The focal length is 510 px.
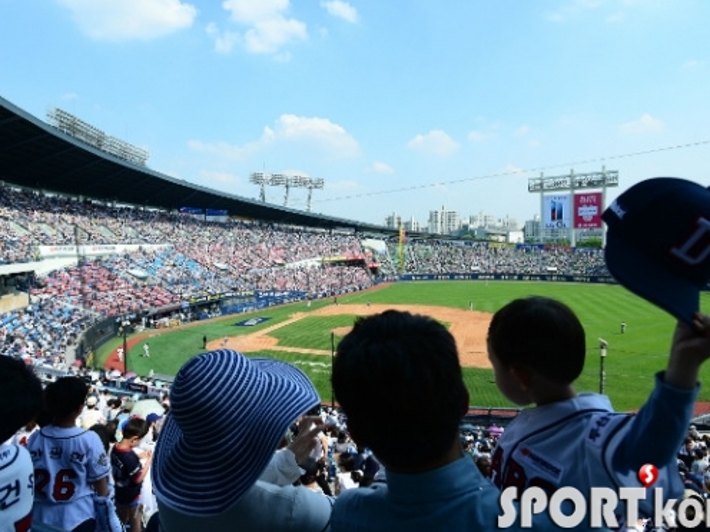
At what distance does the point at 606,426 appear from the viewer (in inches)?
74.5

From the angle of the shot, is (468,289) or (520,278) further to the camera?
(520,278)

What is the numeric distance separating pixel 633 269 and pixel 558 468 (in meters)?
0.86

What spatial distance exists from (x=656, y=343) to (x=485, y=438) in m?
19.2

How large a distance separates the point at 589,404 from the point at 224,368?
1468 mm

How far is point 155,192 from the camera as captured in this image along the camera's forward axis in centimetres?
5629

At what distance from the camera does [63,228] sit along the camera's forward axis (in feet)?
134

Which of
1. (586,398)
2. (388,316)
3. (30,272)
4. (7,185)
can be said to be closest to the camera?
(388,316)

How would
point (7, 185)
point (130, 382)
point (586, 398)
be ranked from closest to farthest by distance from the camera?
point (586, 398) → point (130, 382) → point (7, 185)

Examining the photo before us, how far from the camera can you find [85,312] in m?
31.4

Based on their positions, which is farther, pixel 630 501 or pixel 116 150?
pixel 116 150

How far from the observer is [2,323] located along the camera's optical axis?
25.2 metres

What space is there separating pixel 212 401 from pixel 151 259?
155ft

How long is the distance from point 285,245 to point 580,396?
67.4 metres

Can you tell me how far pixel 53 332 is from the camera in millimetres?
26679

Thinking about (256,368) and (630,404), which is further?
(630,404)

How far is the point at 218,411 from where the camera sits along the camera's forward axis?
190 centimetres

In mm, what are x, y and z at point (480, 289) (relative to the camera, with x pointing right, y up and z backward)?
(14336, -2718, -58811)

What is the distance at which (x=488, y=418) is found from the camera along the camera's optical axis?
17.2m

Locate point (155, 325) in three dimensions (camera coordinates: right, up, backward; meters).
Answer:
(-13.80, -4.11, -35.46)

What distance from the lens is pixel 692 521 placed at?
8.38 feet

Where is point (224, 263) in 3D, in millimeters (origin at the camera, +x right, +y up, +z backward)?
(-13797, 215, -54029)

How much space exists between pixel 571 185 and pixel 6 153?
70674mm
